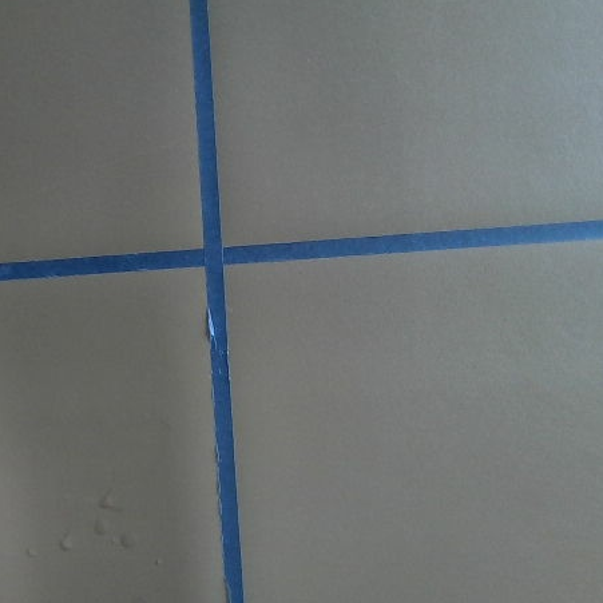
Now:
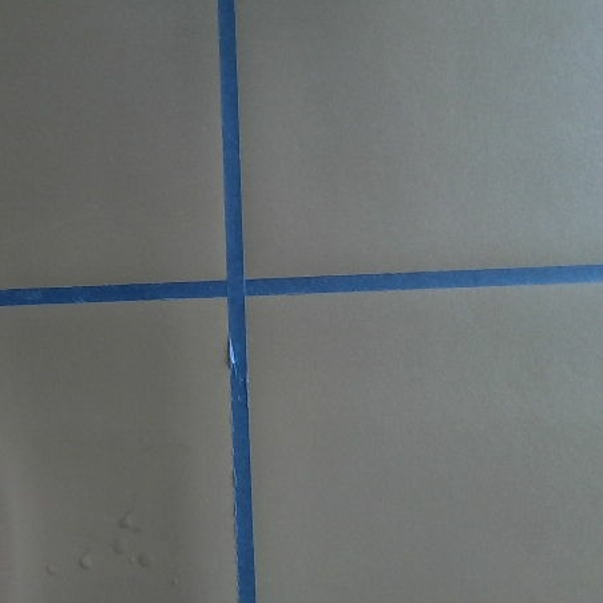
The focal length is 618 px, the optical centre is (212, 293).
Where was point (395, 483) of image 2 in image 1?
[384, 454]
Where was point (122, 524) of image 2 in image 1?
[102, 505]
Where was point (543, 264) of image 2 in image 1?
[535, 222]
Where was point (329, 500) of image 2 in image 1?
[316, 474]
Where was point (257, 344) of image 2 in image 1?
[237, 314]
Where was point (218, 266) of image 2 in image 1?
[195, 234]
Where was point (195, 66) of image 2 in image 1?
[165, 23]
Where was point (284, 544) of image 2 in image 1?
[270, 521]
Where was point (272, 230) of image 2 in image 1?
[249, 195]
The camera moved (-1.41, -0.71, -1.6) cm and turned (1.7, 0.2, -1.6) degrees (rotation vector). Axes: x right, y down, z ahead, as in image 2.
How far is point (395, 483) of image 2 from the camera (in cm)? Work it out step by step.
In image 1: (384, 454)
Lens distortion: small
Without the rotation = (384, 454) rotated by (-1.7, -0.2, 1.6) degrees = (378, 478)
Shift in x = 378 - 395 = -17 px
Pixels from centre = 378 - 212 = 166 px
Depth = (focal length * move right - pixels from centre * move ahead) / shift = (618 * (-1.41) - 166 * (-1.6)) / (-17) = (-871.38 - (-265.6)) / (-17) = -605.78 / (-17) = 35.6 cm
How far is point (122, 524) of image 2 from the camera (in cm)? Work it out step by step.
In image 1: (102, 505)
Lens distortion: small
Without the rotation = (102, 505) rotated by (-1.7, -0.2, 1.6) degrees = (92, 523)
Shift in x = 92 - 122 = -30 px
Pixels from centre = 92 - 212 = -120 px
Depth = (focal length * move right - pixels from centre * move ahead) / shift = (618 * (-1.41) - (-120) * (-1.6)) / (-30) = (-871.38 - 192) / (-30) = -1063.38 / (-30) = 35.4 cm
